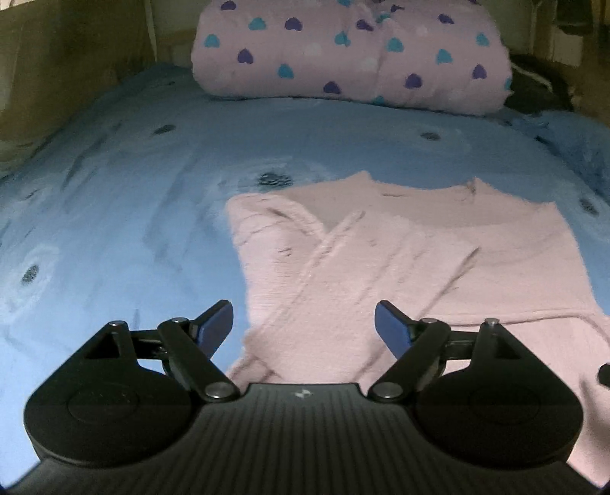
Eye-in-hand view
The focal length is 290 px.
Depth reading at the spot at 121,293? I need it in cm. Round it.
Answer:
~25 cm.
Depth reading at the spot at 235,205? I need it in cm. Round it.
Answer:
~28 cm.
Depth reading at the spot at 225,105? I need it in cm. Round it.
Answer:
~69 cm.
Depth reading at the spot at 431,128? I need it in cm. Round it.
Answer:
~56 cm.
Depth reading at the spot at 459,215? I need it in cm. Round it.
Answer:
~32 cm.
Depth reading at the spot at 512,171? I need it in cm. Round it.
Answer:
~42 cm.
